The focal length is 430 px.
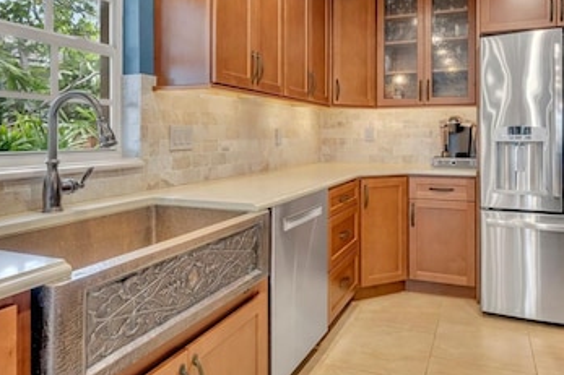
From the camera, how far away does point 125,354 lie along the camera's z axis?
3.66 ft

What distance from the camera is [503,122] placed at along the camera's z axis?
2474 mm

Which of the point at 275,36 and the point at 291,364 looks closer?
the point at 291,364

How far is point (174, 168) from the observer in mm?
2165

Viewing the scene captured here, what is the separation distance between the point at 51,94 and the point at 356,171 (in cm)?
189

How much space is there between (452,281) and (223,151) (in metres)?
1.79

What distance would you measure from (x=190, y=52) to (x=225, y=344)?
122 centimetres

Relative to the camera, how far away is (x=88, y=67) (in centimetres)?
188

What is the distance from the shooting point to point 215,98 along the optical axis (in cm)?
241

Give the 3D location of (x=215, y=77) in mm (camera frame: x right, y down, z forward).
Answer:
(-287, -507, 1909)

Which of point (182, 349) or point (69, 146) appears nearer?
point (182, 349)

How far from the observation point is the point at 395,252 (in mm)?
2999

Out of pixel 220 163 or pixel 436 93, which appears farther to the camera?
pixel 436 93

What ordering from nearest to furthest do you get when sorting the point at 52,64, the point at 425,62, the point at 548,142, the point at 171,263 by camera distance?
1. the point at 171,263
2. the point at 52,64
3. the point at 548,142
4. the point at 425,62

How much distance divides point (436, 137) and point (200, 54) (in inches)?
86.8

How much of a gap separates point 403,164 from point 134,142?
2.24 metres

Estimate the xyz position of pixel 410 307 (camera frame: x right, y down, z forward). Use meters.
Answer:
(0.87, 0.78, 2.86)

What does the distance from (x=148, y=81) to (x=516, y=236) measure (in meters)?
2.27

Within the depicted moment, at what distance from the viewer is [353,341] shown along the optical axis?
2448mm

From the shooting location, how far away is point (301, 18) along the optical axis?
2.69 meters

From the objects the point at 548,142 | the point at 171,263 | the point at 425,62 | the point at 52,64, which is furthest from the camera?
the point at 425,62

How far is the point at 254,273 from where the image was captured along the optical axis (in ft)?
5.40

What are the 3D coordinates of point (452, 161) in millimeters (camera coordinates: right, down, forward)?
(1308, -207, 3098)
